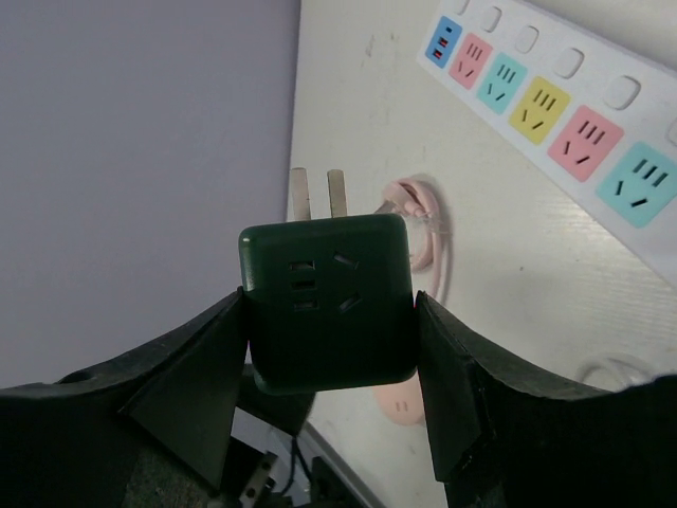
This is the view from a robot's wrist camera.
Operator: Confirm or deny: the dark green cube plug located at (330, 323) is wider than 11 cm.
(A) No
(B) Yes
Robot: (A)
